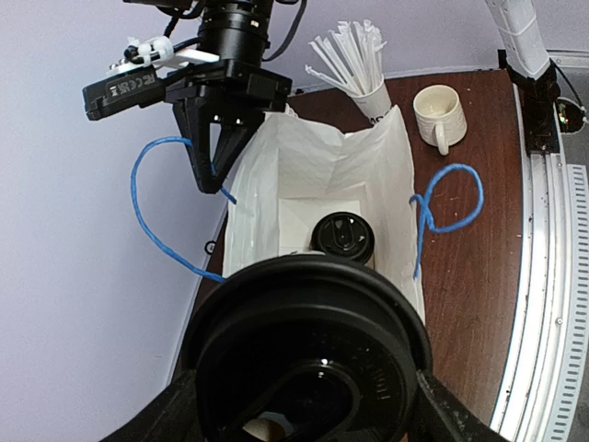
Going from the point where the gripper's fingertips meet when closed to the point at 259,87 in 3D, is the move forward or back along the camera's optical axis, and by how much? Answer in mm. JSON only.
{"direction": "forward", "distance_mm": 113}

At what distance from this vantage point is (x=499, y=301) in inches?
15.95

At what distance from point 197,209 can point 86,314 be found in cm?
39.3

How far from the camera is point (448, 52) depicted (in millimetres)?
636

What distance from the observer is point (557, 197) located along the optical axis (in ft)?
1.32

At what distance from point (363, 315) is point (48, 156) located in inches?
26.78

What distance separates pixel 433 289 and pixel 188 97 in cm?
44.6

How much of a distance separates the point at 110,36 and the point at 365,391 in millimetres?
816

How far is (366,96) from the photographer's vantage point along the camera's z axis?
1.908ft

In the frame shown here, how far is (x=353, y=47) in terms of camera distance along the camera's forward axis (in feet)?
1.72

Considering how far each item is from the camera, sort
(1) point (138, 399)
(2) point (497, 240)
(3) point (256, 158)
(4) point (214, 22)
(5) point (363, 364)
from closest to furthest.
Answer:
(5) point (363, 364) < (4) point (214, 22) < (3) point (256, 158) < (2) point (497, 240) < (1) point (138, 399)

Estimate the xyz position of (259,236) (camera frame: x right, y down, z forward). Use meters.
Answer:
(-0.043, 0.006, 0.304)

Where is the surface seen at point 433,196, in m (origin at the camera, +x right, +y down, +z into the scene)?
(0.240, -0.062, 0.535)

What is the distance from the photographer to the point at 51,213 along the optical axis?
486 millimetres

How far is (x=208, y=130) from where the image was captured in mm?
219

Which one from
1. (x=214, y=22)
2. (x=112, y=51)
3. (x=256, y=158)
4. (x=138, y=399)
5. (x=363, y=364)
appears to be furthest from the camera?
(x=138, y=399)

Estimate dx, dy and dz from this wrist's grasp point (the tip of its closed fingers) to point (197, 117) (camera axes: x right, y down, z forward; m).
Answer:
(-0.078, -0.135, 0.114)

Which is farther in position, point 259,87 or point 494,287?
point 494,287

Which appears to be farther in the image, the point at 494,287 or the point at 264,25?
the point at 494,287

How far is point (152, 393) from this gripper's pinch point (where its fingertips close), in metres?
0.81

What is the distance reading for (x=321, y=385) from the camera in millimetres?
83

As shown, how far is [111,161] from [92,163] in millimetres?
47

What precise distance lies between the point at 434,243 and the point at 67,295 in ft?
2.42

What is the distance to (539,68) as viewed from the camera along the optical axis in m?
0.34

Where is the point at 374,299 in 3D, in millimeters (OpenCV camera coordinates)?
(22, 21, 92)

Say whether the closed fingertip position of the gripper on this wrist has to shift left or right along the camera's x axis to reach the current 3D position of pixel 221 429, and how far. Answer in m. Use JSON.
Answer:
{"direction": "left", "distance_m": 0.027}

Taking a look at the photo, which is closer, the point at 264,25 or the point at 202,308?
the point at 202,308
